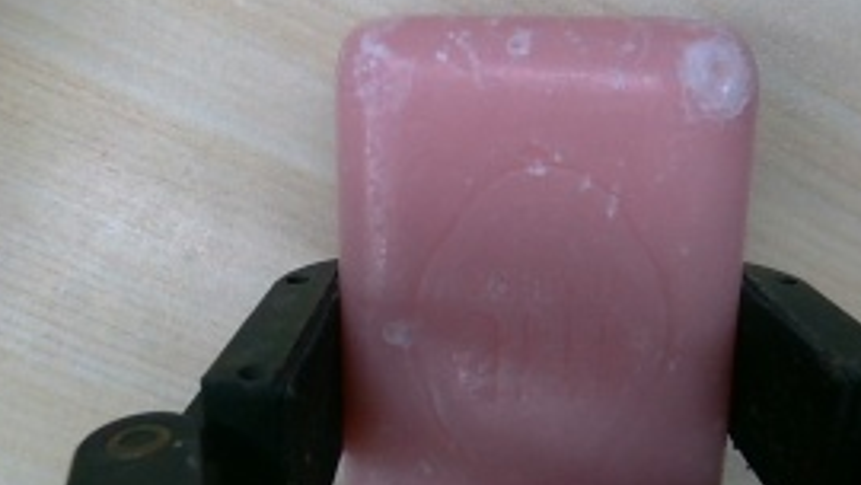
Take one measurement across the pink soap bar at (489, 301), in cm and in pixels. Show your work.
True span ≈ 4.7 cm
Endpoints: (342, 301), (735, 301)
Apparent span = 735 - 342 = 393 px
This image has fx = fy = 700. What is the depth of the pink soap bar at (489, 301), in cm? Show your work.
Distance = focal length × true span / apparent span = 700 × 4.7 / 393 = 8.4 cm
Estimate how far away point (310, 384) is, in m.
0.077
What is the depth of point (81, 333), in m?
0.126
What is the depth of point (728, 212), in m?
0.080
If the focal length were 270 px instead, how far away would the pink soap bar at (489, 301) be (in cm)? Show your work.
Distance = focal length × true span / apparent span = 270 × 4.7 / 393 = 3.2 cm
